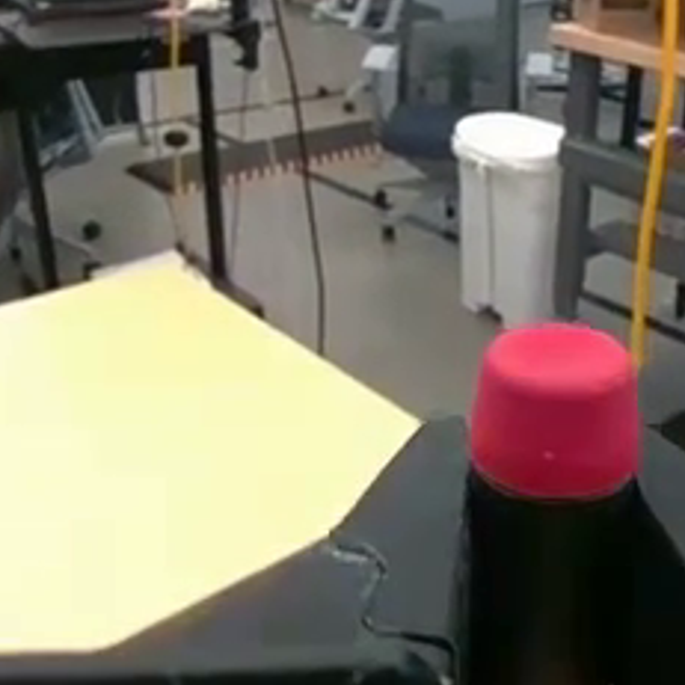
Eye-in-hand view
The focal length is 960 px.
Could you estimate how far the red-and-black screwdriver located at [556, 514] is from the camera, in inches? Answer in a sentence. The red-and-black screwdriver located at [556, 514] sits 3.3 in from the camera.
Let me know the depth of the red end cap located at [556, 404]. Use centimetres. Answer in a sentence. Looking through the camera, the red end cap located at [556, 404] is about 8.3 cm away.
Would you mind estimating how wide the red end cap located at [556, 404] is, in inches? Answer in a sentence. The width across the red end cap located at [556, 404] works out to 0.6 in.
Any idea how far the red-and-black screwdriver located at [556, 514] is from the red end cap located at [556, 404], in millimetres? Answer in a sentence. The vector from the red-and-black screwdriver located at [556, 514] to the red end cap located at [556, 404] has a length of 10 mm.
